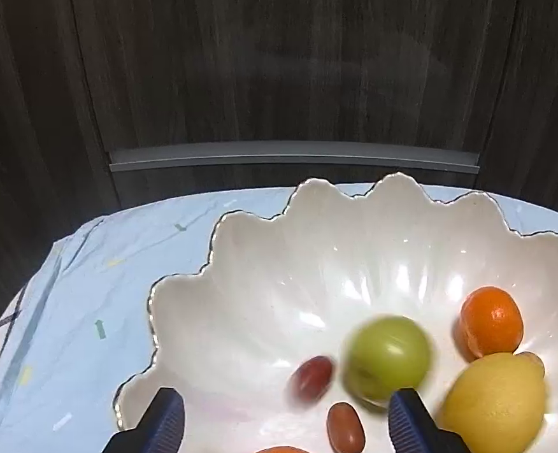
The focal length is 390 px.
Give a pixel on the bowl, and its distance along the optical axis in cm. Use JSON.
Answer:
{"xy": [227, 269], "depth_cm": 22.0}

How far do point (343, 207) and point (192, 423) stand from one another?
16.3cm

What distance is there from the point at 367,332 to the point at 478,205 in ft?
0.42

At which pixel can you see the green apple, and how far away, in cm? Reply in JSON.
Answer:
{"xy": [388, 357], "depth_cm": 18.4}

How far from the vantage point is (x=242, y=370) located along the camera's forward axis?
20.5 cm

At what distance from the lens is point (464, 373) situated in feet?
0.56

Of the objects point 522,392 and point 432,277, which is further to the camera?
point 432,277

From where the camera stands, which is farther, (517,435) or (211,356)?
(211,356)

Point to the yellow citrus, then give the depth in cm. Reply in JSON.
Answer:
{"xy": [493, 408], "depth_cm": 14.6}

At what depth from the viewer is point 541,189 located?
585mm

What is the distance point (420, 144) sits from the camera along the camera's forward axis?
22.01 inches

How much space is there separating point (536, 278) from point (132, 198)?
0.58 meters

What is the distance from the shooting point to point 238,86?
0.51 m

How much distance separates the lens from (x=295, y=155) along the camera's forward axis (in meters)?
0.57

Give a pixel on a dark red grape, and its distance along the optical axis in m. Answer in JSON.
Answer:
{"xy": [345, 430], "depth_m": 0.173}

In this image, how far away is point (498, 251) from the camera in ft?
0.79

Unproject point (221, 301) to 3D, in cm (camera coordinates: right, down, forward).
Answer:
(-3.1, 4.1, 21.1)

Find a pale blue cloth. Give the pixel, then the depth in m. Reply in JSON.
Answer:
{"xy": [68, 320], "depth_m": 0.247}

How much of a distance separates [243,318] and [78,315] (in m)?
0.13

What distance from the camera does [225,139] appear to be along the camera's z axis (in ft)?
1.84

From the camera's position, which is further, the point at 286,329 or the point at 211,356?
the point at 286,329

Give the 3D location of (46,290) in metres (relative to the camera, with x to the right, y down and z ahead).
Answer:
(-0.183, 0.043, 0.267)
